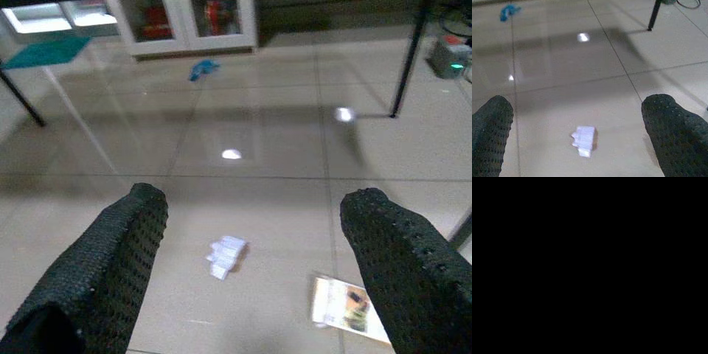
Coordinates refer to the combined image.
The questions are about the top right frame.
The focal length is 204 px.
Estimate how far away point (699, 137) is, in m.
0.063
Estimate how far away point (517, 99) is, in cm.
90.7
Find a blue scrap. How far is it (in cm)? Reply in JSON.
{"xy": [507, 11], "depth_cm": 132.0}
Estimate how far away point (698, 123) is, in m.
0.068
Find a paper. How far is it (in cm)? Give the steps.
Pixel: (584, 140)
Endpoints: (579, 155), (584, 126)
Size in the image = √((584 − 579)² + (155 − 126)²) = 29 px
Physical size ≈ 11.4 cm
Distance = focal length × physical size / size in the image = 204 × 11.4 / 29 = 80.2 cm
